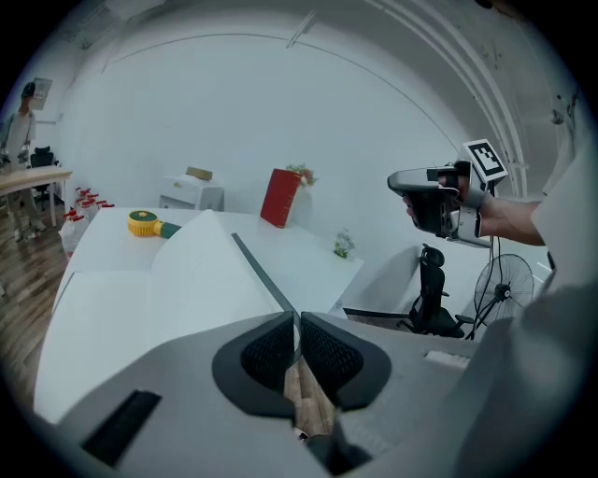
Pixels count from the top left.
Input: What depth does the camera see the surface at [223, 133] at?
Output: Roughly 29.9 inches.
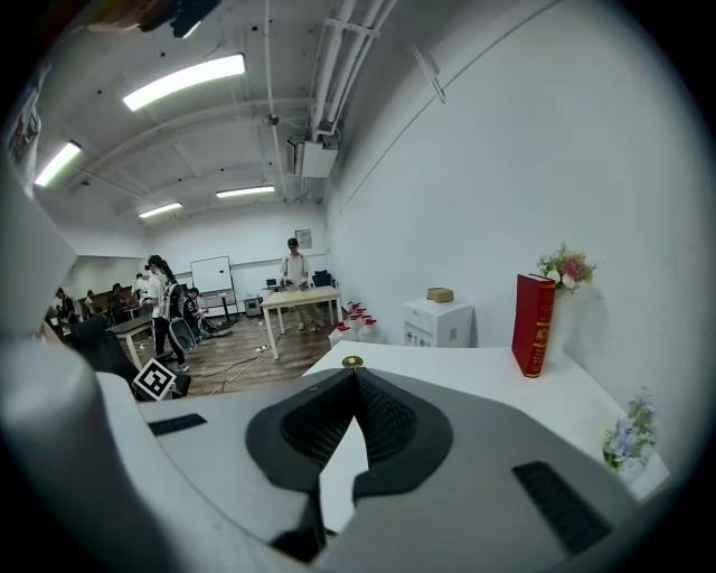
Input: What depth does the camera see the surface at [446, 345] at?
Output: Roughly 30.5 inches.
